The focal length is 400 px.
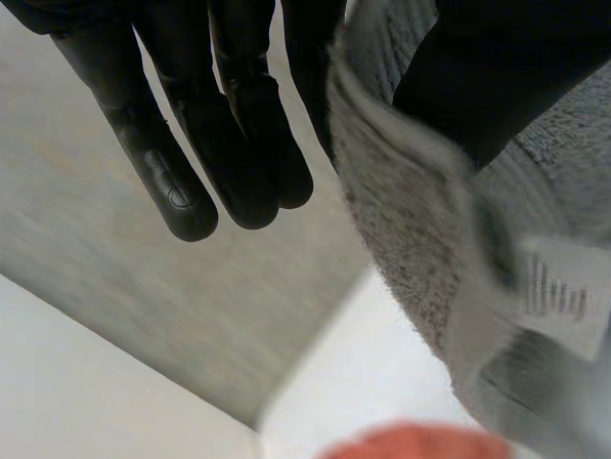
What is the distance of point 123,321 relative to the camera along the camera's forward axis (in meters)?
0.735

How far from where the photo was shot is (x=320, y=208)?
78.3cm

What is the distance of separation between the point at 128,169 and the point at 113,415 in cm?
40.3

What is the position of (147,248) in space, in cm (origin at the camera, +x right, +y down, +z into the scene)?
(-28.9, 3.5, 72.9)

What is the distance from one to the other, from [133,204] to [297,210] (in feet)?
0.983

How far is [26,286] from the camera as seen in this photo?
0.696 m

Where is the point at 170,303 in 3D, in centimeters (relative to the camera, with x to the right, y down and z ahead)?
(-25.4, 14.0, 74.8)

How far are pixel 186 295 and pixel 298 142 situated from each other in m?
0.357

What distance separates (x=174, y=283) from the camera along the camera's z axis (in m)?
0.745

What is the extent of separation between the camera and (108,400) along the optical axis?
610mm

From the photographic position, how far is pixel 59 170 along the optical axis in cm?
68.4

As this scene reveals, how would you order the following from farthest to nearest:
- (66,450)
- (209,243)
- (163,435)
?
1. (209,243)
2. (163,435)
3. (66,450)

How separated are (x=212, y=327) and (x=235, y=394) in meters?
0.149

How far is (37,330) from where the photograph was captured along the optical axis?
63.3 centimetres

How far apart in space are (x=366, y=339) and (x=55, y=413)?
46.1 cm

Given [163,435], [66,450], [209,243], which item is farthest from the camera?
[209,243]

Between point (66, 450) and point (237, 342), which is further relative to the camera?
point (237, 342)

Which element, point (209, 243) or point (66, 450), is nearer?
point (66, 450)

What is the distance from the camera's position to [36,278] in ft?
2.288

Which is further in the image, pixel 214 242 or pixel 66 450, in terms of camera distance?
pixel 214 242

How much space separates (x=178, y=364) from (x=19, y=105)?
20.98 inches

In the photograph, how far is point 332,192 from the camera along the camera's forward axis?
78.4cm

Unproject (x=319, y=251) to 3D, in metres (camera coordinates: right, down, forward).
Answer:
(0.028, 0.043, 0.793)
